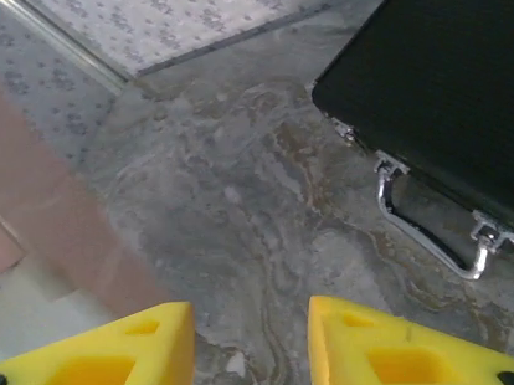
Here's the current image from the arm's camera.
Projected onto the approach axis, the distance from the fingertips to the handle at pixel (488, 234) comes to 163 mm.
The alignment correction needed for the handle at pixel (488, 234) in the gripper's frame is 142 mm right and 100 mm down.
